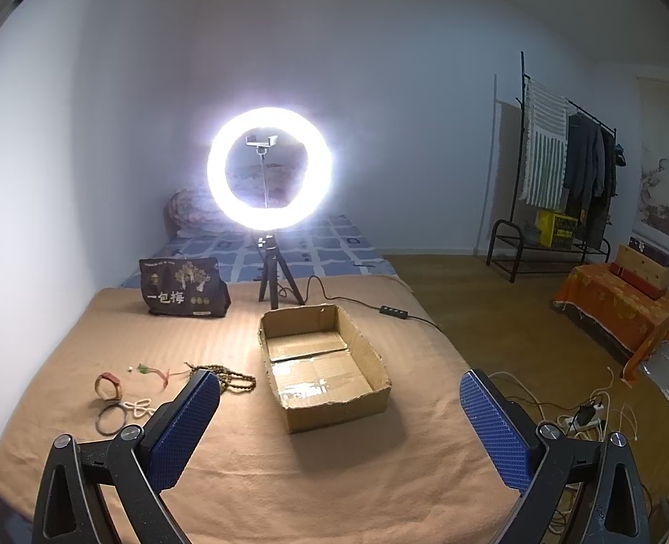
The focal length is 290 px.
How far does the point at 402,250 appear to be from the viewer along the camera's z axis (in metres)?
2.112

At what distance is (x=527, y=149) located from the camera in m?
1.497

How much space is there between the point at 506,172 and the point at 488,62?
0.949 metres

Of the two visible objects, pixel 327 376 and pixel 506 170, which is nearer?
pixel 327 376

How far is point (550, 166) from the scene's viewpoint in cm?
153.8

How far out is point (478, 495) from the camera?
25.6 centimetres

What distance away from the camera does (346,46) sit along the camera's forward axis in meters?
1.462

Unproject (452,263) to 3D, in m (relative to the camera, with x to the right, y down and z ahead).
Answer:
(0.873, -0.068, 2.000)

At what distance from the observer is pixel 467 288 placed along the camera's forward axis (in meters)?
1.615

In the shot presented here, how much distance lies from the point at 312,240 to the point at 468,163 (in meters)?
1.438

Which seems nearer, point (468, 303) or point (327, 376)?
point (327, 376)

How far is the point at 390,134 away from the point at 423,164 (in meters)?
0.328

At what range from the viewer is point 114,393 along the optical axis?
38.1 centimetres

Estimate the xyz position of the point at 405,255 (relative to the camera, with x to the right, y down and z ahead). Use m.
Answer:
(0.537, -0.132, 2.126)

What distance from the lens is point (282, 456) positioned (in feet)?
1.083

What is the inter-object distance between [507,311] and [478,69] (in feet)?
5.954

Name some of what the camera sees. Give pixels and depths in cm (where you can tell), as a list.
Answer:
- clothes rack [564,165]: 153.7 cm
- cardboard box [369,351]: 47.6 cm
- lit ring light [270,165]

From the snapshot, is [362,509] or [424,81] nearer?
[362,509]
